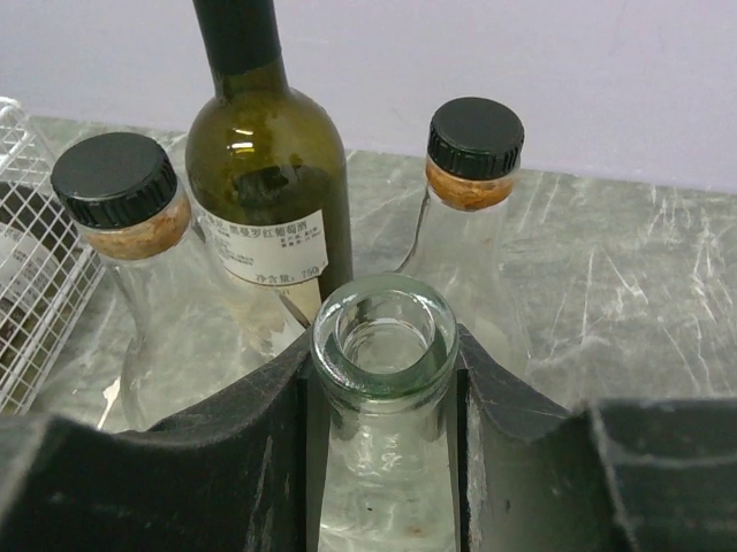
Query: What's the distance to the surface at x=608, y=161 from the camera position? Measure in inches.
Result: 19.1
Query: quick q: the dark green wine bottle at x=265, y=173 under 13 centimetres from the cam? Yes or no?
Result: no
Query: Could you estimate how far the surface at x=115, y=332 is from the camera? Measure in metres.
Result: 0.399
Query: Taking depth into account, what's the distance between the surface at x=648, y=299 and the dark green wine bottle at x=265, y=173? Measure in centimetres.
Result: 34.8
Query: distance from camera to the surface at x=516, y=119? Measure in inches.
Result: 5.7
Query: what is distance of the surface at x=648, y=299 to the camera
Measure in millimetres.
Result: 407
